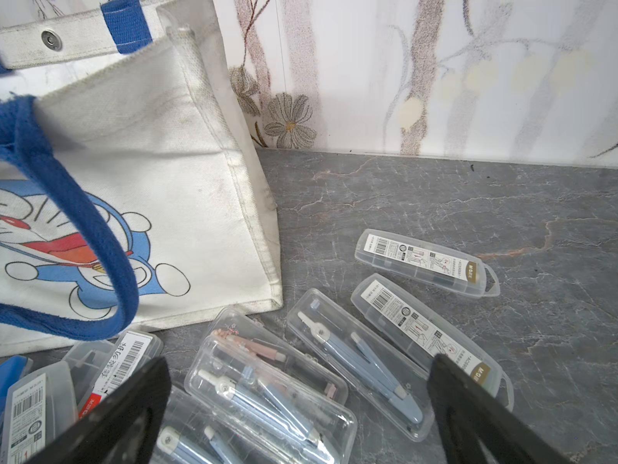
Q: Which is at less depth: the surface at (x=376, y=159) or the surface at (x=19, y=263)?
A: surface at (x=19, y=263)
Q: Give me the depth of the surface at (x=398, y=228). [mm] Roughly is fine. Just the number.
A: 343
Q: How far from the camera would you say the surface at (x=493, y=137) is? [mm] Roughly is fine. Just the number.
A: 423
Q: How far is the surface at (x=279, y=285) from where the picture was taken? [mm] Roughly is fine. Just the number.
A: 284
